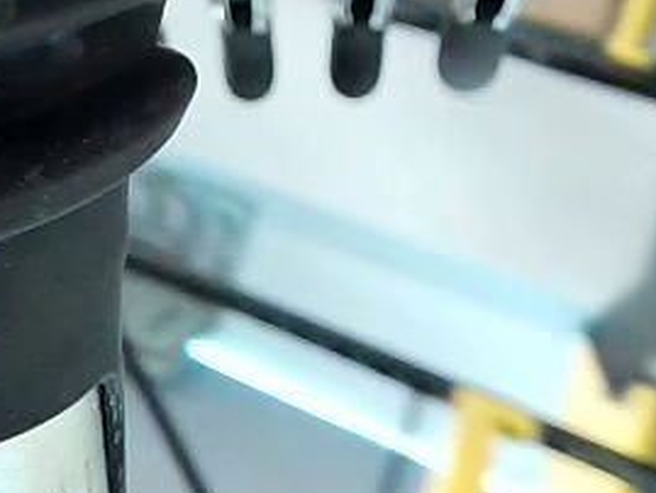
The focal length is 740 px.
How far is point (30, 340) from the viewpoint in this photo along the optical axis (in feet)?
0.230

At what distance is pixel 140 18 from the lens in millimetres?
63

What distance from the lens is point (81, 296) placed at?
7.2cm

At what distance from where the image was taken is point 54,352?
7.3cm

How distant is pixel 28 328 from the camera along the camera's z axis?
0.227 feet

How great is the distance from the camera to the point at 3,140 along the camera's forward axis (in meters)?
0.056

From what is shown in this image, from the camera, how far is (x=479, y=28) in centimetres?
15.7

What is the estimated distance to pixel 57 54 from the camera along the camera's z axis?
5.6 cm

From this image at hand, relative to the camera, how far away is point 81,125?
0.193ft
